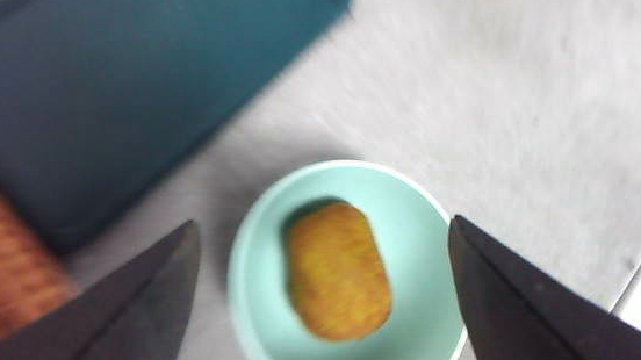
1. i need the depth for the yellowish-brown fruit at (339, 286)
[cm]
26.9 cm.
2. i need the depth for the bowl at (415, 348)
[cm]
28.0 cm.
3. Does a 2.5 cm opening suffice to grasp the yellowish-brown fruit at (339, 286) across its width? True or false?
False.
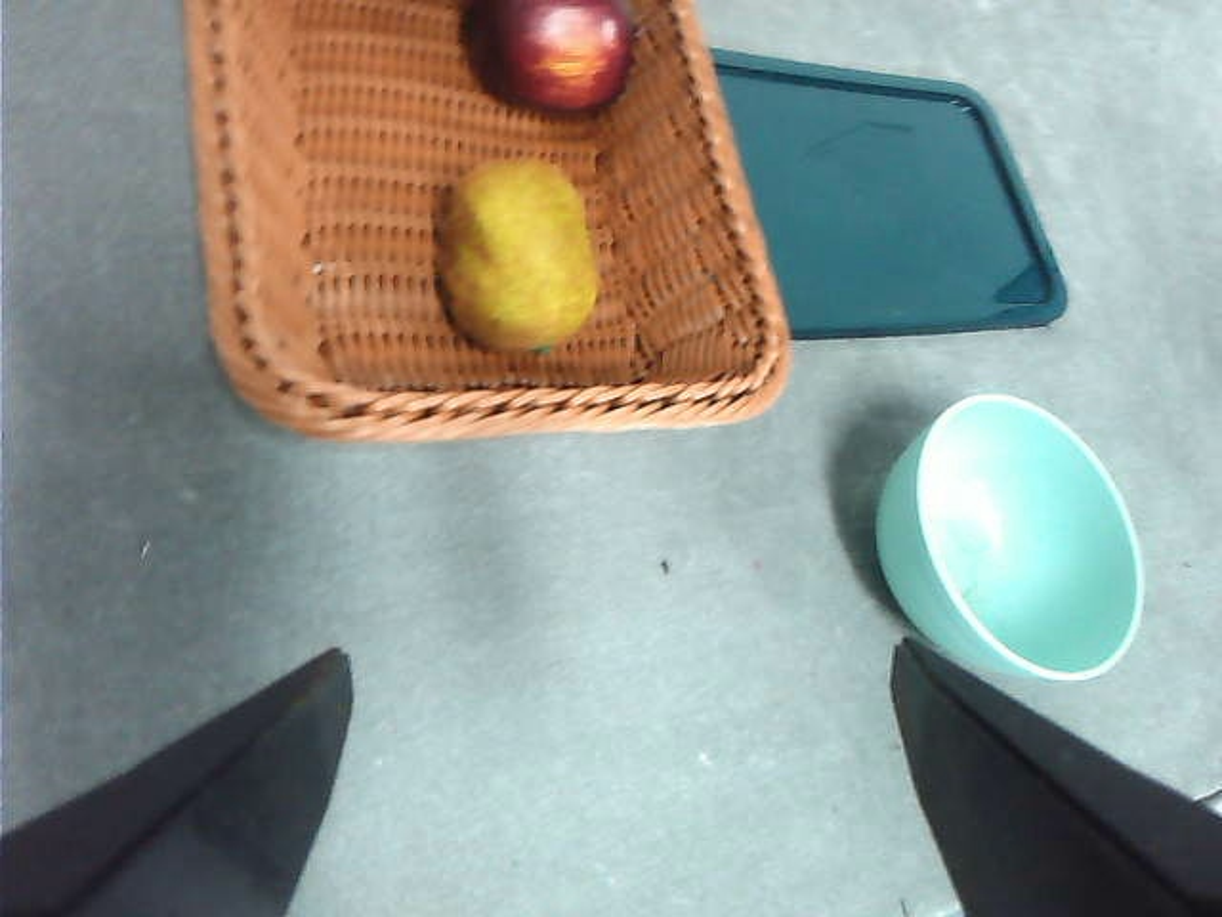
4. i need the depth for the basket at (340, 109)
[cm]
34.4 cm.
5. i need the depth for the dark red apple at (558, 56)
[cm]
34.0 cm.
